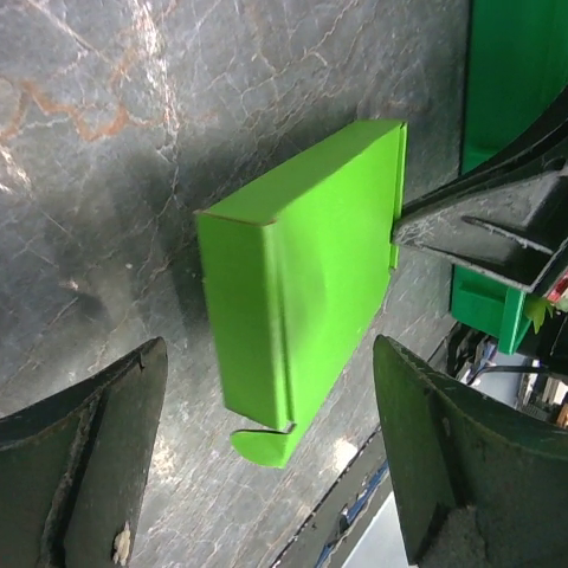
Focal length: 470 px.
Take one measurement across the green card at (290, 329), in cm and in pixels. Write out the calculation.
Physical span: about 11.8 cm
Endpoints: (280, 467), (304, 152)
Span in pixels = sqrt((304 - 280)^2 + (467 - 152)^2) = 316 px
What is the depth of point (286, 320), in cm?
14.7
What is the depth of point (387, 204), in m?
0.219
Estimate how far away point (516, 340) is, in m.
0.409
